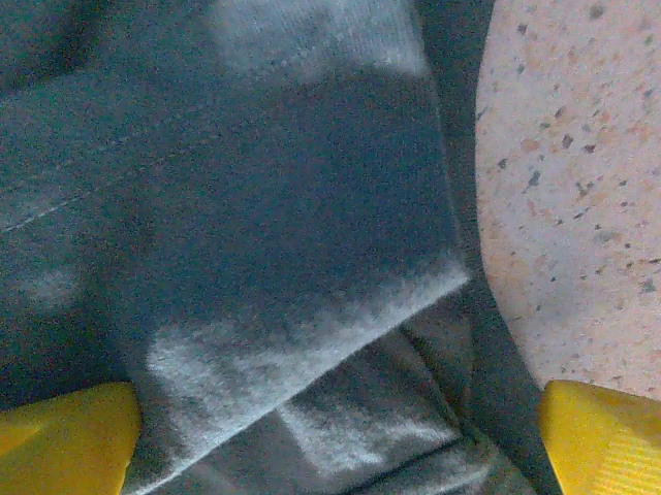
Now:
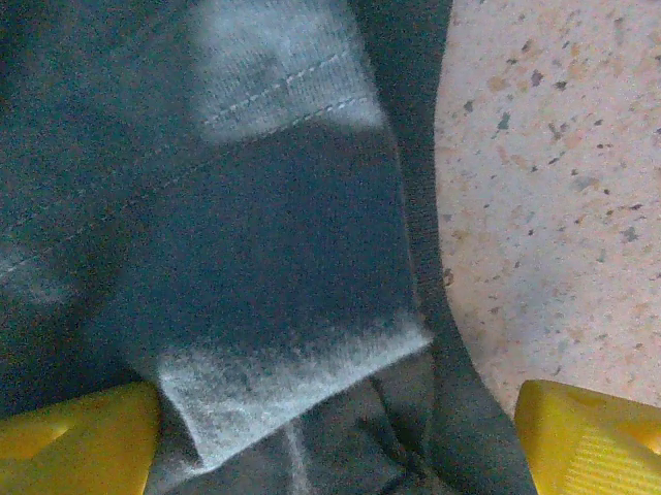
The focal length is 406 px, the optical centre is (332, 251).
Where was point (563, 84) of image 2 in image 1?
[591, 147]
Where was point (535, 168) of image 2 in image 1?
[561, 221]
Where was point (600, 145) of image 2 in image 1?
[624, 203]
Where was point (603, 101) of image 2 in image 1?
[629, 164]
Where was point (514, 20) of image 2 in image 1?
[549, 89]
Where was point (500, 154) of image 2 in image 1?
[529, 207]
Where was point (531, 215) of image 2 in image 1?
[554, 263]
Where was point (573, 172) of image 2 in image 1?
[597, 227]
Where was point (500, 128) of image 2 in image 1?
[530, 184]
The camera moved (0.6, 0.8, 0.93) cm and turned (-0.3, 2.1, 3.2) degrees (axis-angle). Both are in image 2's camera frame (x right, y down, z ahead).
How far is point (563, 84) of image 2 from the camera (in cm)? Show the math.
Same point in image 1: (591, 147)
Lens distortion: small
With the camera's turn undone = (591, 147) rotated by (0.3, -2.1, -3.2) degrees = (565, 133)
Shift in y = 133 - 84 = 49 px
Pixels from centre = 133 - 251 = -118 px
Depth = (focal length * move down - pixels from centre * move ahead) / shift = (406 * 0.8 - (-118) * 0.93) / 49 = (324.8 - (-109.74)) / 49 = 434.54 / 49 = 8.9 cm
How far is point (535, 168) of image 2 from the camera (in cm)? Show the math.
Same point in image 1: (561, 221)
Lens distortion: small
With the camera's turn undone = (561, 221) rotated by (0.3, -2.1, -3.2) degrees = (540, 207)
Shift in y = 207 - 168 = 39 px
Pixels from centre = 207 - 251 = -44 px
Depth = (focal length * move down - pixels from centre * move ahead) / shift = (406 * 0.8 - (-44) * 0.93) / 39 = (324.8 - (-40.92)) / 39 = 365.72 / 39 = 9.4 cm
